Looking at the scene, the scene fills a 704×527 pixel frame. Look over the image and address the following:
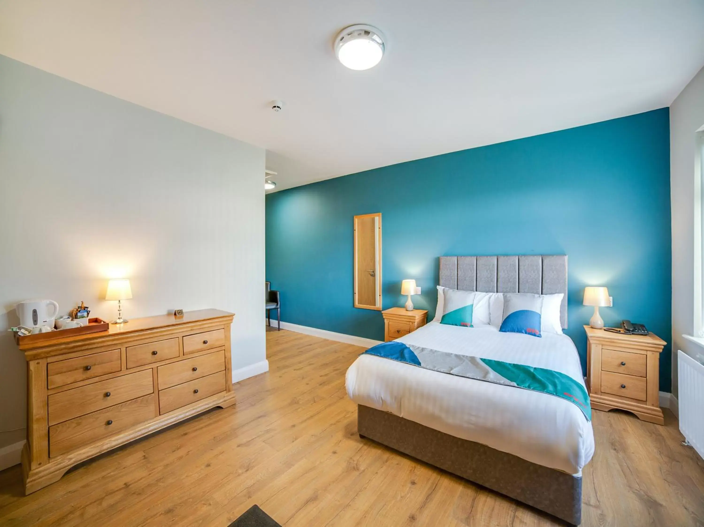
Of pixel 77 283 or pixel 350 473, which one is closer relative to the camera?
pixel 350 473

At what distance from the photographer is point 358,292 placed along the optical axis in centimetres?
469

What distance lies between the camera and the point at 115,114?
241 cm

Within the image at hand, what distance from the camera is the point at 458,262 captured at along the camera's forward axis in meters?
3.65

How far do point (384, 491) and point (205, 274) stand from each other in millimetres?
2528

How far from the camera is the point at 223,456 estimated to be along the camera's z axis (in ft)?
6.61

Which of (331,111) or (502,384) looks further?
(331,111)

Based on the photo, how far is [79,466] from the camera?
1.93 m

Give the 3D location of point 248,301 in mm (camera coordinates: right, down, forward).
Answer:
(-1241, 451, 3438)

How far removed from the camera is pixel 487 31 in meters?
1.71

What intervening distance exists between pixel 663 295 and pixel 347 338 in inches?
148

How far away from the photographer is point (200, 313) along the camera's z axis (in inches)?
109

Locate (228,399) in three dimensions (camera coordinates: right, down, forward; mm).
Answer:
(-1158, 1280, 2701)

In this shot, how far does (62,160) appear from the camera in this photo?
2166 millimetres

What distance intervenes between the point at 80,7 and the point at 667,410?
202 inches

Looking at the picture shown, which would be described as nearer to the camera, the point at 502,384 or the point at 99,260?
the point at 502,384

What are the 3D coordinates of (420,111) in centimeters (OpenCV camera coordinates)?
(63, -141, 267)

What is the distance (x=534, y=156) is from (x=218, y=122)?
3.42m

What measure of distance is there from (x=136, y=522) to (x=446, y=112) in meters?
3.63

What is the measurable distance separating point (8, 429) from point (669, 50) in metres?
5.08

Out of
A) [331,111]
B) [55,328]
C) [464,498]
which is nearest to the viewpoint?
[464,498]

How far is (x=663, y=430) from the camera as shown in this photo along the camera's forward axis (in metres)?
2.26

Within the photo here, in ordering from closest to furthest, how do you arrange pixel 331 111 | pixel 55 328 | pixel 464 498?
pixel 464 498 → pixel 55 328 → pixel 331 111
